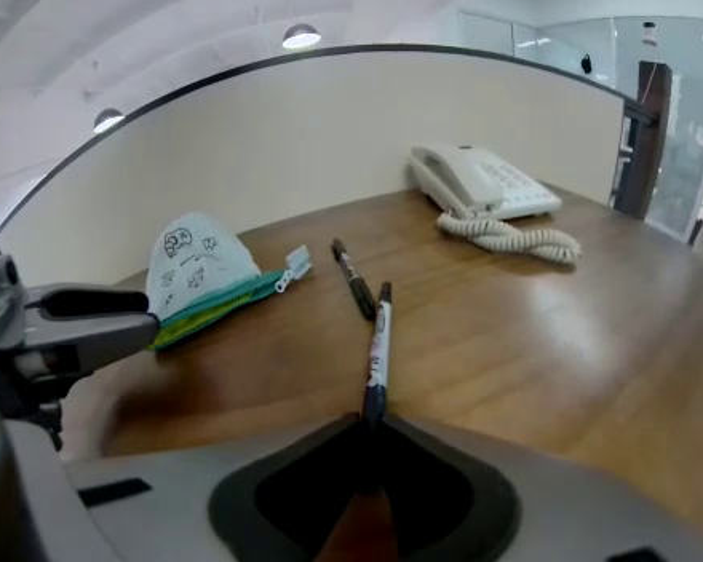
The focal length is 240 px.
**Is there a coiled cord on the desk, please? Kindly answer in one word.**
Yes

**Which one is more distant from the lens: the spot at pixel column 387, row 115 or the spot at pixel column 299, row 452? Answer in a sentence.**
The spot at pixel column 387, row 115 is farther.

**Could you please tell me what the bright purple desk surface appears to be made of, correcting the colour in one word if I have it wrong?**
Brown

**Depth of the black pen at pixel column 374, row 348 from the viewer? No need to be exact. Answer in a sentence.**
It's 15cm away.

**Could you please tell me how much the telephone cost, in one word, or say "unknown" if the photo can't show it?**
Unknown

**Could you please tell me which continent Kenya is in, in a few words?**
It is in Africa

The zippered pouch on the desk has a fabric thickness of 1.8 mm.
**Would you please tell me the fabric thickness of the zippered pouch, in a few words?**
1.8 mm

